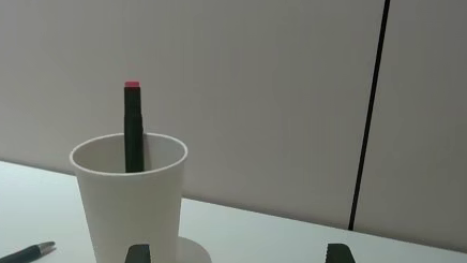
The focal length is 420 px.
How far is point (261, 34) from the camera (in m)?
0.397
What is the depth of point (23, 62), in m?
0.515
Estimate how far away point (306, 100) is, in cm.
40.5
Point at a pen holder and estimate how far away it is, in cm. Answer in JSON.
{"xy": [132, 208], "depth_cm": 29.2}
